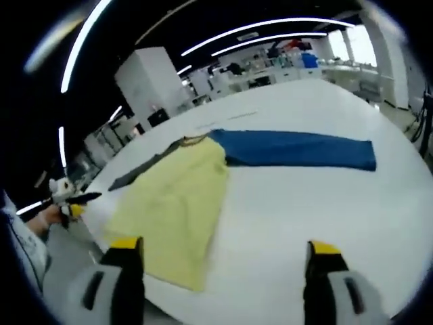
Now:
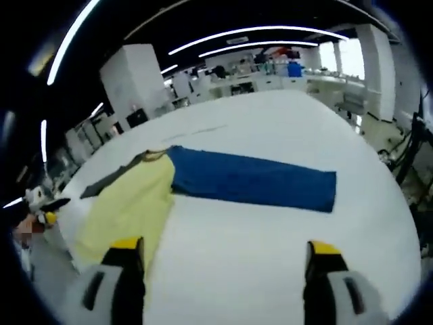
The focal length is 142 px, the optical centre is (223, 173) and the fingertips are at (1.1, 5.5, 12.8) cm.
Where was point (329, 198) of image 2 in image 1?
[370, 159]
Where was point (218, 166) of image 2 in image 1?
[267, 141]
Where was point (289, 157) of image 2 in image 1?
[327, 130]
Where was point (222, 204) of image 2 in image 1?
[281, 169]
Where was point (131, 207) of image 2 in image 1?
[176, 187]
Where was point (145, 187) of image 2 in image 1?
[191, 167]
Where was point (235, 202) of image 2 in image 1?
[292, 166]
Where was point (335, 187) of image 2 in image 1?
[373, 151]
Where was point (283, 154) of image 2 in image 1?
[321, 128]
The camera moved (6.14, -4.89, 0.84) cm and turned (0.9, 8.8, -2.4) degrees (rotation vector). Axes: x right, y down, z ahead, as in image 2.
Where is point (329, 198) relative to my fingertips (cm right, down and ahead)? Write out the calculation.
Match in image 1: (370, 159)
Lens distortion: too large to triangulate
Depth ~ 16.4 cm
Right of the camera ~ 15.5 cm
Down from the camera ~ 3.7 cm
From the fingertips = (right, down, depth) - fingertips = (15.5, 3.7, 16.4) - (1.1, 5.5, 12.8) = (14.4, -1.8, 3.6) cm
Between the fingers? no
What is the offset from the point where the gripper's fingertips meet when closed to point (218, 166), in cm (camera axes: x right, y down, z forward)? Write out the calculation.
Match in image 1: (267, 141)
Lens distortion: small
With the camera's turn undone = (267, 141) rotated by (-0.9, -8.8, 2.4) degrees = (245, 146)
Shift in x = 245 - 218 = 27 px
Pixels from centre = 245 - 223 = 22 px
Depth = (focal length * move right - pixels from centre * move ahead) / shift = (142 * 6.14 - 22 * 0.84) / 27 = (871.88 - 18.48) / 27 = 853.4 / 27 = 31.6 cm
Right of the camera ~ -1.1 cm
Down from the camera ~ -1.4 cm
From the fingertips = (right, down, depth) - fingertips = (-1.1, -1.4, 31.6) - (1.1, 5.5, 12.8) = (-2.2, -6.9, 18.8) cm
Between the fingers? no
